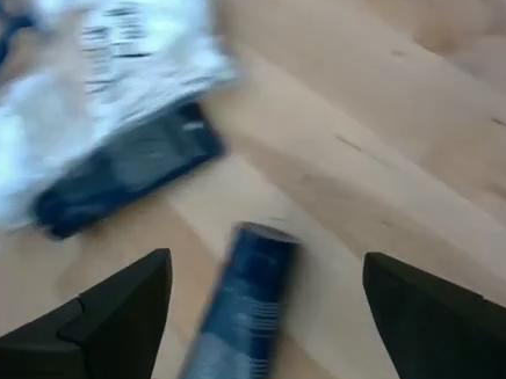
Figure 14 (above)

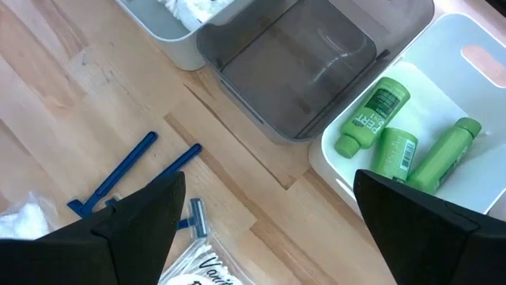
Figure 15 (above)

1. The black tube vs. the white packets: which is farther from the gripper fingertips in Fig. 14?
the white packets
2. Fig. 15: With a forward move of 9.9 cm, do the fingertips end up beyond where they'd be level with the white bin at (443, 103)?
no
